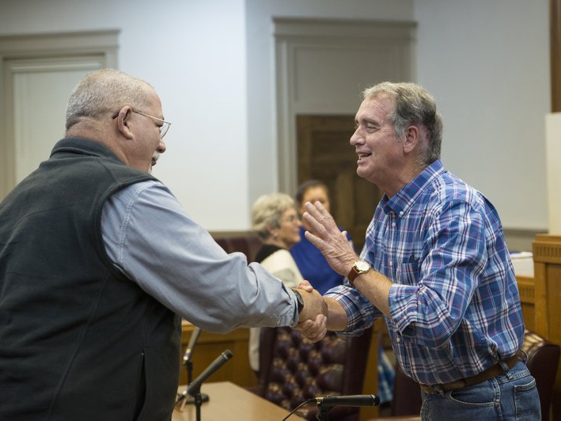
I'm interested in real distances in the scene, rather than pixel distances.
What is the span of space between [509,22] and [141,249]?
5.61 m

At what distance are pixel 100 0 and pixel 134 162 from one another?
19.2 feet

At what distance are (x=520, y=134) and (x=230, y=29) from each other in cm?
282

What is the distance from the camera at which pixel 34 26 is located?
7.31m

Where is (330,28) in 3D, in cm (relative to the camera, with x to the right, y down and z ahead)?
(48, -177, 746)

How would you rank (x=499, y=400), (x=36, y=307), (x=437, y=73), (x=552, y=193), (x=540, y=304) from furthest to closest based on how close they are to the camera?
(x=437, y=73) > (x=552, y=193) > (x=540, y=304) > (x=499, y=400) > (x=36, y=307)

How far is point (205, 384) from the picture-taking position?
3.29 meters

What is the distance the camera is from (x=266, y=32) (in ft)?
23.9

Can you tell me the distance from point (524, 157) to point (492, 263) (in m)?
4.76

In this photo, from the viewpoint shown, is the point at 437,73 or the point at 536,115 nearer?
the point at 536,115

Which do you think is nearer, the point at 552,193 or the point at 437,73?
the point at 552,193

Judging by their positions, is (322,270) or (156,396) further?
(322,270)

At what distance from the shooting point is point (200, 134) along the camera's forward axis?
7.27 meters

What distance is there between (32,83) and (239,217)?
7.95 ft

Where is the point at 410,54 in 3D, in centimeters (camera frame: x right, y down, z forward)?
(130, -156, 766)

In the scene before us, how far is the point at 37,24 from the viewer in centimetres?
731

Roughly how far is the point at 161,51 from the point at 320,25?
1.55 m

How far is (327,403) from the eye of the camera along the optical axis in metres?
1.76

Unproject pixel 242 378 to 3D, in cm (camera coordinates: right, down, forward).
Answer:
(-21, 94, 430)

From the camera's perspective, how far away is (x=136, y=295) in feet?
5.50

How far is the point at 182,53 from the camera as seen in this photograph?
723 cm

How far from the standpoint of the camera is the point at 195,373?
4.11 meters

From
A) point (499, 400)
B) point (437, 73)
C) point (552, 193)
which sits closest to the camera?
point (499, 400)
